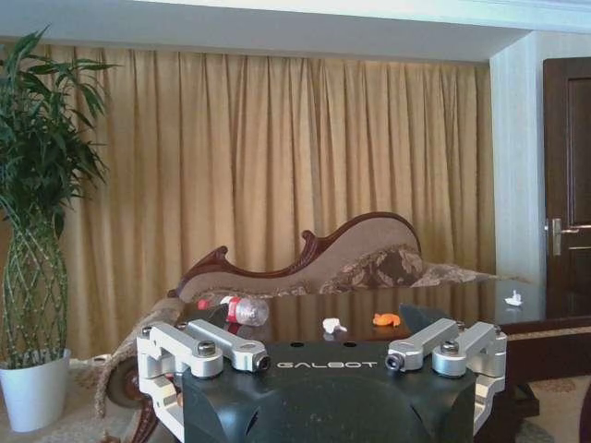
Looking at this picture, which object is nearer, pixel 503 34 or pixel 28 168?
pixel 28 168

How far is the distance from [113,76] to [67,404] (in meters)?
2.200

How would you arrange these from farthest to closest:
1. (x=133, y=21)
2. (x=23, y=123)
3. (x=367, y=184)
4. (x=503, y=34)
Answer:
1. (x=367, y=184)
2. (x=503, y=34)
3. (x=133, y=21)
4. (x=23, y=123)

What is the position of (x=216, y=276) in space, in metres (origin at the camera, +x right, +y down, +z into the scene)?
(-0.493, 0.309, 2.241)

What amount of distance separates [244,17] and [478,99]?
2.221 metres

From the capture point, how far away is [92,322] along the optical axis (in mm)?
2615

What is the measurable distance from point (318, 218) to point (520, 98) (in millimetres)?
1664

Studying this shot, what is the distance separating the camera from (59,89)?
2.452 meters

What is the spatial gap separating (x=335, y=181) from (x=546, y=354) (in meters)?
2.238

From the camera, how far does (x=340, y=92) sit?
297.1 cm

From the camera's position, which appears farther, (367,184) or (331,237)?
(367,184)

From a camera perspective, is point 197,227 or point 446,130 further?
point 446,130

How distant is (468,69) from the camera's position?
3.209 meters

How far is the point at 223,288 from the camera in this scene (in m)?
2.081

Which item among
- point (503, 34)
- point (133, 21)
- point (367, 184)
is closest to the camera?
point (133, 21)

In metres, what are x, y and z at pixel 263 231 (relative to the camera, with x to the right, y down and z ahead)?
(-0.258, 0.039, 2.851)

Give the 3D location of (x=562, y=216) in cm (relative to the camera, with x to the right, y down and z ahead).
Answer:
(167.8, -6.2, 227.6)

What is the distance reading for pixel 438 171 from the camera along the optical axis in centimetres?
315.0

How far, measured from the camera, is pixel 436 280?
1.963 m

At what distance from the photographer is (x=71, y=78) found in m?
2.118

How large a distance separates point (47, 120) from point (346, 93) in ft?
6.950

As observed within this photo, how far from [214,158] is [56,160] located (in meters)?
1.089

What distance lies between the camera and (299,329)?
0.851 m
